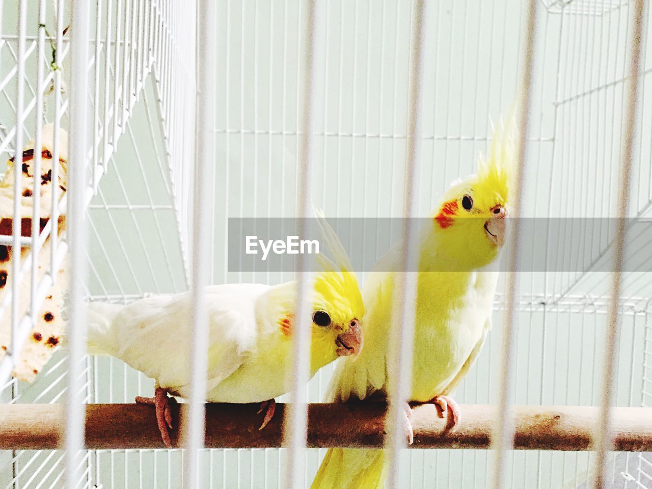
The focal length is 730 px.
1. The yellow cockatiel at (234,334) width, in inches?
Approximately 3.0 inches.
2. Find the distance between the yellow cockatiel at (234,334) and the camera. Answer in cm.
Looks like 37.6 centimetres.
